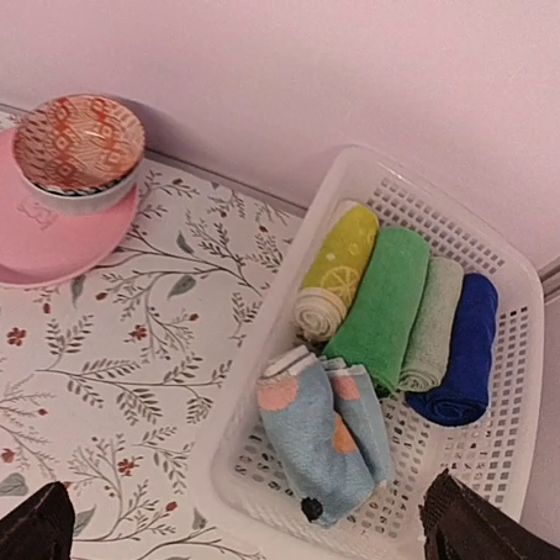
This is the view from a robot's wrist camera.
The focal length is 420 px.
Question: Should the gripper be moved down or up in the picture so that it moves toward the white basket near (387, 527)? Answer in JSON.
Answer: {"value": "down"}

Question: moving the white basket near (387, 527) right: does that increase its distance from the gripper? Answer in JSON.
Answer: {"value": true}

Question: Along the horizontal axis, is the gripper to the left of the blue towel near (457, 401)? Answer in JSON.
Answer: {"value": true}

